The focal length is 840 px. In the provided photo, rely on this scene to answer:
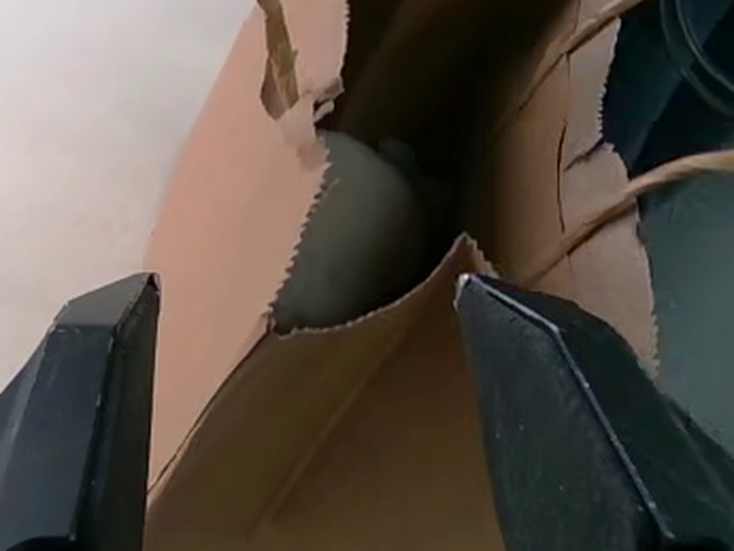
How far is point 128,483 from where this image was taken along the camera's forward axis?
71 mm

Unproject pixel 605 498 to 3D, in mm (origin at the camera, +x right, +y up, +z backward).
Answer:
(18, -17, -69)

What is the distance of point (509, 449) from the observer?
8.8 cm

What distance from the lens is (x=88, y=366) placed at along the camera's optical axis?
7.0cm

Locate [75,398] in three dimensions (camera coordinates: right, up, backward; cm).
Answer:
(-2.4, -1.0, -6.7)

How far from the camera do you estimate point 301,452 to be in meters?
0.14

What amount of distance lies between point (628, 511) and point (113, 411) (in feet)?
0.13

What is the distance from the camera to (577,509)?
0.07m

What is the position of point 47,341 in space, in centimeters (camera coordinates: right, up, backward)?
(-2.9, -0.6, -7.3)

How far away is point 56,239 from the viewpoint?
0.28 m

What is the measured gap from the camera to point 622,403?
0.241ft

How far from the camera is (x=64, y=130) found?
0.32m

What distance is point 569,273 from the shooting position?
12.5 cm
